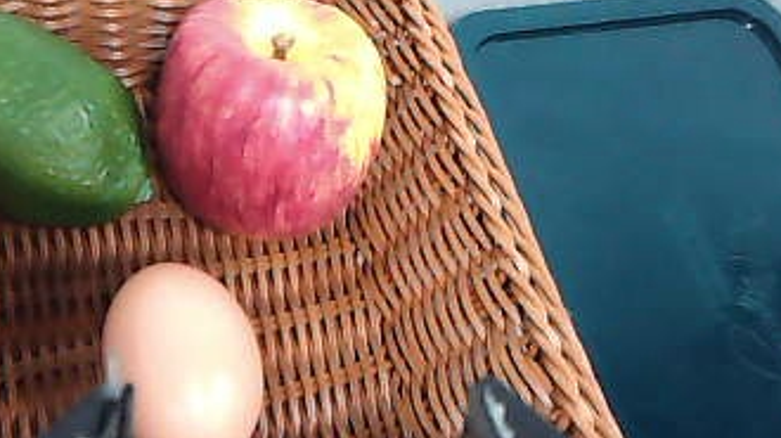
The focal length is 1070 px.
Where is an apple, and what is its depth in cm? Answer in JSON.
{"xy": [270, 86], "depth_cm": 30.2}
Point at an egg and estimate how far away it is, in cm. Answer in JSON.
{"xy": [176, 339], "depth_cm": 29.1}
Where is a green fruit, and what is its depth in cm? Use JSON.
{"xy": [13, 114], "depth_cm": 30.4}
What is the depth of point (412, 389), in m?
0.34
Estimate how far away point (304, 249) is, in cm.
35.8
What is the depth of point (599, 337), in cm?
37.4
